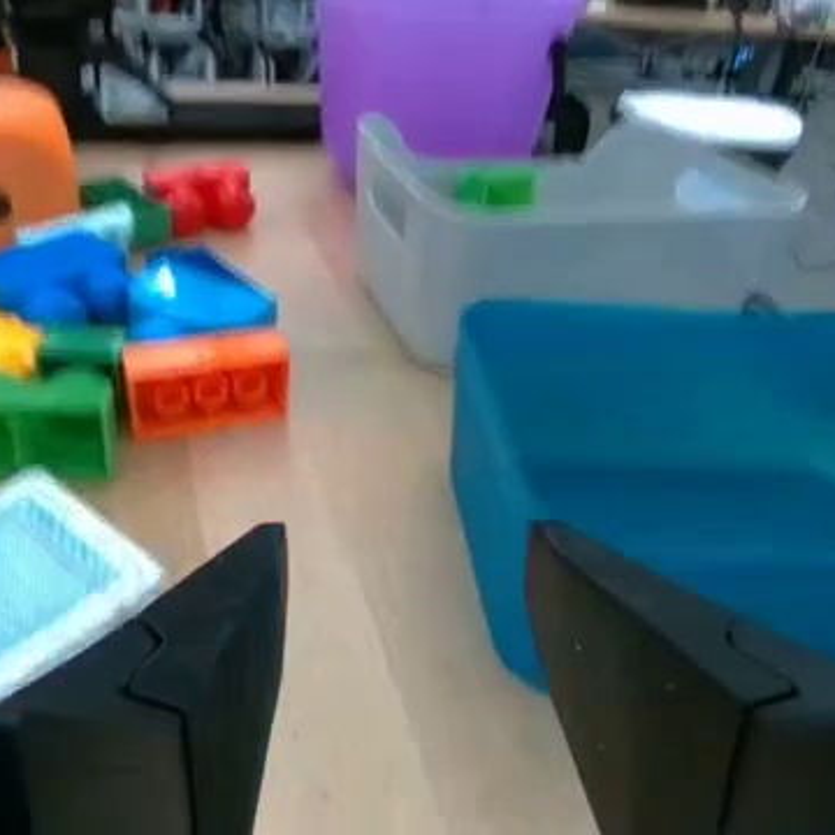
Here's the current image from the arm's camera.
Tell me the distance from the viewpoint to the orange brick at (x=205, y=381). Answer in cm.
29.2
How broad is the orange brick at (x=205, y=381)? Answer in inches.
1.4
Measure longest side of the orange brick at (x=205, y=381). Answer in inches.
2.5
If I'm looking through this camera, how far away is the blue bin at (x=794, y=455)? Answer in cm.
30.9
